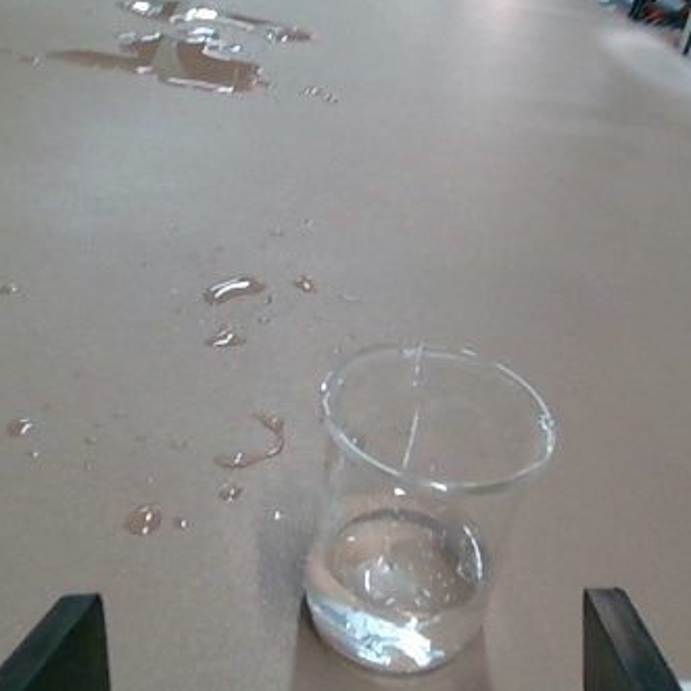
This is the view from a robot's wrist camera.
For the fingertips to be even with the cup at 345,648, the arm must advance 0.9 inches.
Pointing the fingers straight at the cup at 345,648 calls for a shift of 0.1 inches to the left and 0.9 inches down.
